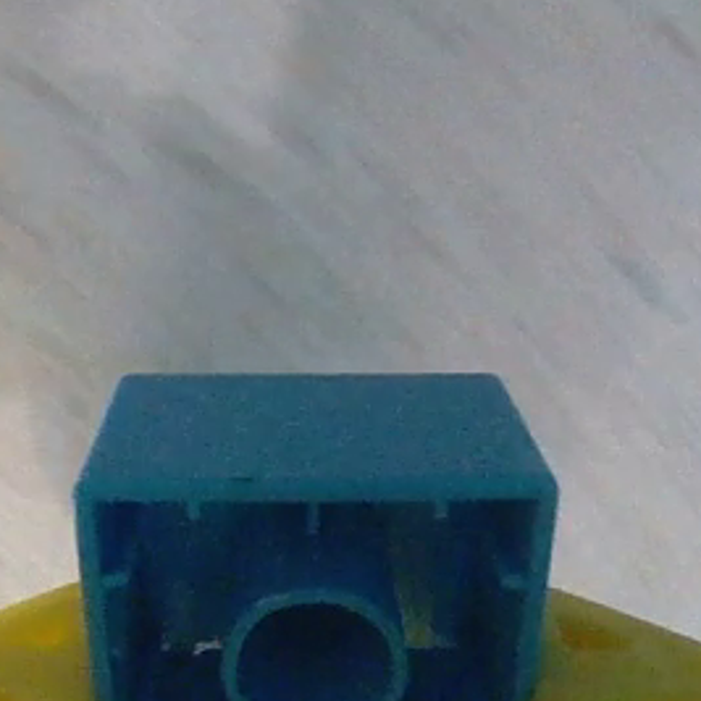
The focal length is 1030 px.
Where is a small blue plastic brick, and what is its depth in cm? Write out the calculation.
Position in the image: (313, 555)
Edges: (90, 636), (539, 636)
Span in the image = 539 - 90 = 449 px
Real span ≈ 3.0 cm
Depth = focal length * real span / span in the image = 1030 * 3.0 / 449 = 6.9 cm
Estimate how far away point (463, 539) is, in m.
0.077
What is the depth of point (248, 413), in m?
0.076
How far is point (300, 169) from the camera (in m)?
0.122
